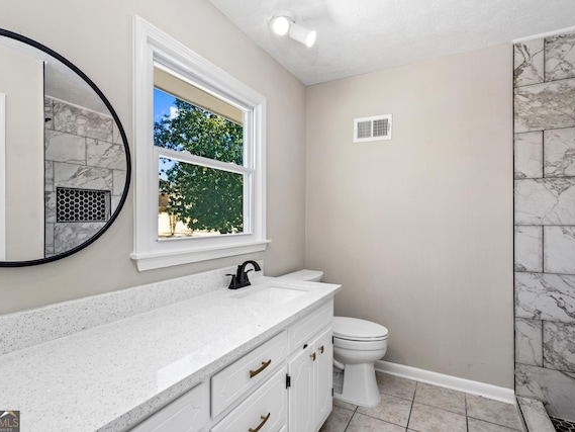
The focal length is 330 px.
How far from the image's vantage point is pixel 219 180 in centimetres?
212

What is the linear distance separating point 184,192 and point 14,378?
45.0 inches

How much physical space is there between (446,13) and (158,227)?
82.3 inches

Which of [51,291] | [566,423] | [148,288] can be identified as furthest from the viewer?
[566,423]

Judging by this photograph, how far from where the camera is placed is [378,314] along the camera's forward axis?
9.03 ft

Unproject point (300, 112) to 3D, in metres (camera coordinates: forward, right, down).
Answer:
(2.95, 0.12, -0.92)

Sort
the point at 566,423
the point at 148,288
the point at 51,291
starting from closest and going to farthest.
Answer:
1. the point at 51,291
2. the point at 148,288
3. the point at 566,423

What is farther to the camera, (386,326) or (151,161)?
(386,326)

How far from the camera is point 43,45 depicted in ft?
3.79

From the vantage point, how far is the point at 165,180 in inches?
67.6

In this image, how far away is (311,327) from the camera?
1720 mm

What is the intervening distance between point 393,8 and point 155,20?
135cm

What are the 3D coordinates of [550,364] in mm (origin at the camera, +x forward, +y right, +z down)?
(2231, 1744, 988)

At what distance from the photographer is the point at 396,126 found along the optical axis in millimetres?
2689

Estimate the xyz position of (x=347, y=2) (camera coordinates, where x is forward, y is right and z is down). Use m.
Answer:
(1.88, 0.34, -1.22)

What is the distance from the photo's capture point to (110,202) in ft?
4.42

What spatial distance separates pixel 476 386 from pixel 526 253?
103cm

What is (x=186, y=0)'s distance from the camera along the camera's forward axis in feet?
5.68

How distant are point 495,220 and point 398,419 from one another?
4.95ft

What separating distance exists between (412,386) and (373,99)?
7.52 ft

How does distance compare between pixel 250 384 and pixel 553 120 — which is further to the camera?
pixel 553 120

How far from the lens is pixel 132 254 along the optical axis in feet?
4.75
